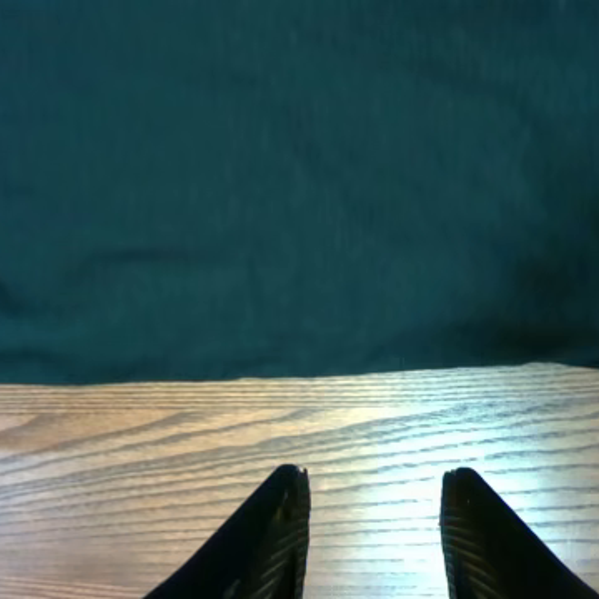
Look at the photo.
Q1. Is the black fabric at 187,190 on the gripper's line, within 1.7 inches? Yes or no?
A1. No.

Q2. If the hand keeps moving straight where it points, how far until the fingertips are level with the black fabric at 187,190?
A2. Roughly 203 millimeters.

